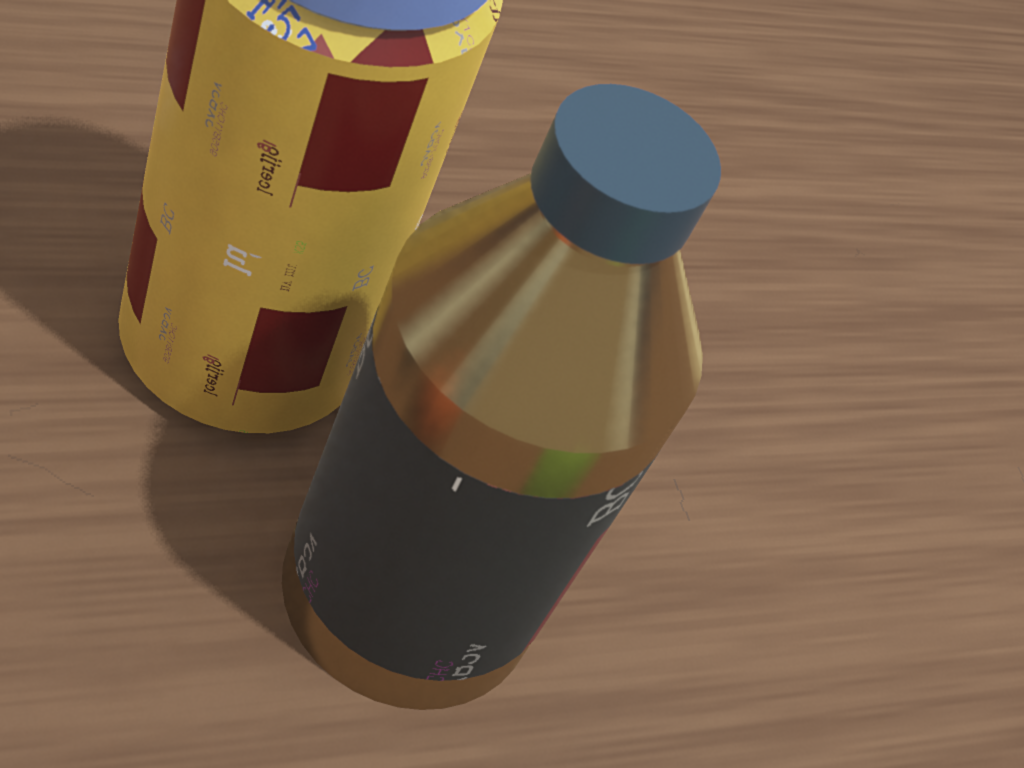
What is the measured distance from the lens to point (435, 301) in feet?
0.912

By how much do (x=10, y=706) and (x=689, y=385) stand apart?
0.159m

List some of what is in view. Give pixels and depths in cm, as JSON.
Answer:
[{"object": "bottle", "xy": [504, 406], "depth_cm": 27.3}]

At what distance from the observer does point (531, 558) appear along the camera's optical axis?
1.004ft

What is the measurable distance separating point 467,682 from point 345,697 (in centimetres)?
2.8

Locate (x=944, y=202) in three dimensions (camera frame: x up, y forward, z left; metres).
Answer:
(0.063, 0.534, -0.149)

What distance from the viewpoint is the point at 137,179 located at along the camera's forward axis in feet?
1.399

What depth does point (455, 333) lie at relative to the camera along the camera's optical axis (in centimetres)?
27.4

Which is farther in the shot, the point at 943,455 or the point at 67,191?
the point at 943,455

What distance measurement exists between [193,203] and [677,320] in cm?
11.1

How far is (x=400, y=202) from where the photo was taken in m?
0.330

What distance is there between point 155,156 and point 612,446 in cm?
12.6

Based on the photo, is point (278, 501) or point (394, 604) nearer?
point (394, 604)

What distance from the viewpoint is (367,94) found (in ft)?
0.971

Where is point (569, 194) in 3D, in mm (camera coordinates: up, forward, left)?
(31, 256, -9)

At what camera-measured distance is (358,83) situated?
0.293 m

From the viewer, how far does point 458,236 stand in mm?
280

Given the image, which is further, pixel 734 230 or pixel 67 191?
pixel 734 230
